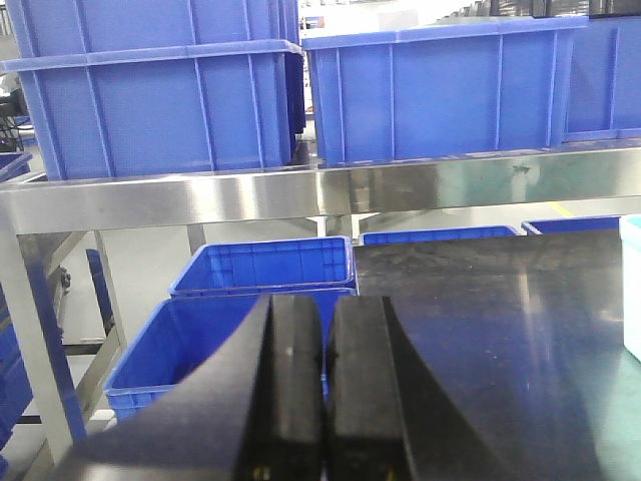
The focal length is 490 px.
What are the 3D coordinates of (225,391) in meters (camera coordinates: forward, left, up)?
(0.077, 0.013, -0.027)

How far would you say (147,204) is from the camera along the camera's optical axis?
1.975ft

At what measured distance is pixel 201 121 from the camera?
2.041 feet

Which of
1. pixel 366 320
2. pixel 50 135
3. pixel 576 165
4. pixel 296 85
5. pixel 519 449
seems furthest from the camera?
pixel 296 85

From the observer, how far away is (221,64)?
60.0 centimetres

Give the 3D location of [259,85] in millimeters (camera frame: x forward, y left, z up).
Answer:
(609, 63, 162)

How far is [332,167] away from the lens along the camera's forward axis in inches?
23.49

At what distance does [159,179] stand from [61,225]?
13.7 cm

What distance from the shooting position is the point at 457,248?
590 mm

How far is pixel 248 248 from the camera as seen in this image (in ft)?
4.505

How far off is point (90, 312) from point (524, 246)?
2053 mm

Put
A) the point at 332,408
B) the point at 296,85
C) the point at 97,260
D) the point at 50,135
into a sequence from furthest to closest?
1. the point at 97,260
2. the point at 296,85
3. the point at 50,135
4. the point at 332,408

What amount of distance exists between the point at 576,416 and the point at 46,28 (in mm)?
656

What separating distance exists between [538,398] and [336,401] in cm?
30.1

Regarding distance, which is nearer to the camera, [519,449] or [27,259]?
[519,449]

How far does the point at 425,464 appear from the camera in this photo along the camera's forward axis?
6.4 centimetres

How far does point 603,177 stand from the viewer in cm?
57.6

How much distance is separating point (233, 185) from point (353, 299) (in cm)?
49.7

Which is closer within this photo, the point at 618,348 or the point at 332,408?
the point at 332,408

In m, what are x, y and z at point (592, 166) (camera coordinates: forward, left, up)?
(0.573, -0.322, 0.058)

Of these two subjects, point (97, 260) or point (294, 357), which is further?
point (97, 260)

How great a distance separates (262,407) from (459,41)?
0.607 metres

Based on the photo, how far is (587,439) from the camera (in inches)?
11.49
